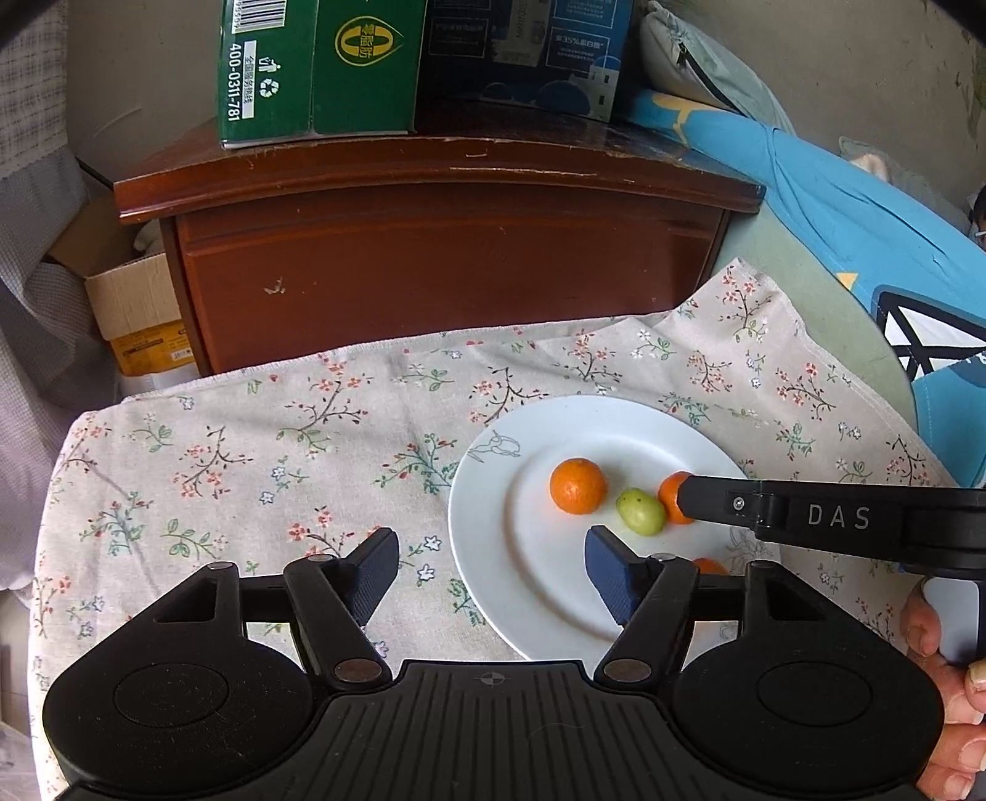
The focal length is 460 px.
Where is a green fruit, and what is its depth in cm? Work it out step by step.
Pixel: (641, 509)
Edges: (631, 530), (650, 493)
Span in the image = √((650 − 631)² + (530 − 493)²) = 42 px
Real span ≈ 2.3 cm
Distance = focal length × real span ÷ span in the image = 460 × 2.3 ÷ 42 = 25.2 cm
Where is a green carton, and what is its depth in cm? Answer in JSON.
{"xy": [307, 67], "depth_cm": 17.3}
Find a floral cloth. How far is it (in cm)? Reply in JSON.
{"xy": [277, 444], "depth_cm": 26.8}
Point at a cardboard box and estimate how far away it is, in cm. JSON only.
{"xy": [139, 307], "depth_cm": 33.6}
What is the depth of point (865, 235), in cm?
24.1
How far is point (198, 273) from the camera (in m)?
0.241
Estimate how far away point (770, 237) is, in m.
0.332
